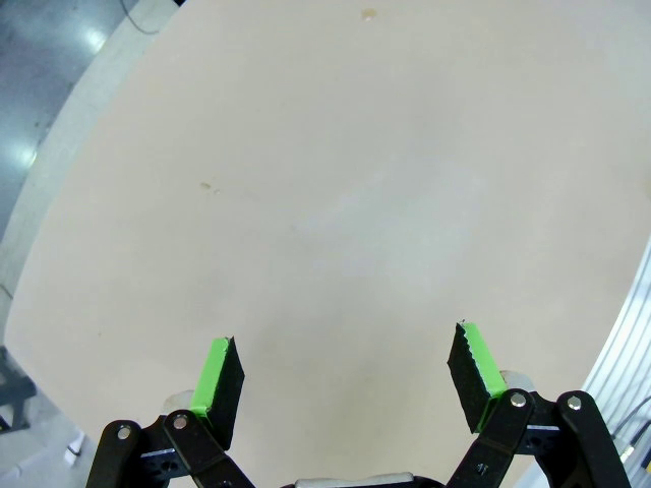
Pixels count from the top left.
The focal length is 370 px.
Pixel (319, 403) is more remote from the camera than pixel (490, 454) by 252 millimeters.
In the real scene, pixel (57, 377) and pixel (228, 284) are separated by 262 millimeters, point to point.
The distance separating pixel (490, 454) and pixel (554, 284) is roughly 306 millimeters.
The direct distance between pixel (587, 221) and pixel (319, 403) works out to 323 millimeters.
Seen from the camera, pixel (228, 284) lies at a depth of 333 millimeters.
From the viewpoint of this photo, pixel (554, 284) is 311 millimeters away.
